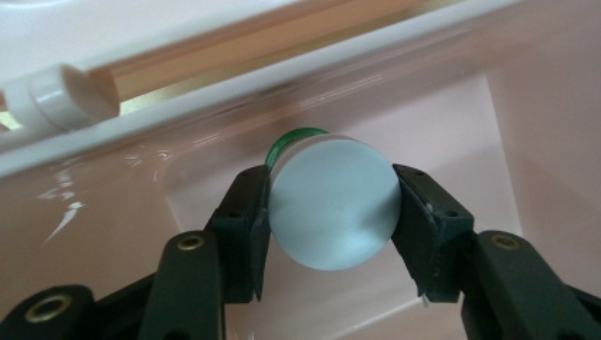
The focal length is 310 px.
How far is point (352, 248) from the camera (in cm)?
8.5
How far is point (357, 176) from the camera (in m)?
0.084
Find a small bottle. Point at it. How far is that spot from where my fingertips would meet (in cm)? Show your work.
Where the fingertips would meet: pixel (326, 190), depth ≈ 11.4 cm
Small bottle: pixel (333, 206), depth ≈ 8.3 cm
Forward = object depth - fingertip depth = 8.3 - 11.4 = -3.1 cm
Right of the fingertips ≈ -0.1 cm
Down from the fingertips ≈ 0.2 cm
Total distance = sqrt(forward^2 + right^2 + down^2) = sqrt((-3.1)^2 + (-0.1)^2 + 0.2^2) = 3.1 cm
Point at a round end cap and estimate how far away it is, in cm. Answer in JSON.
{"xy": [60, 99], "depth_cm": 4.1}
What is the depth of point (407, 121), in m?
0.183
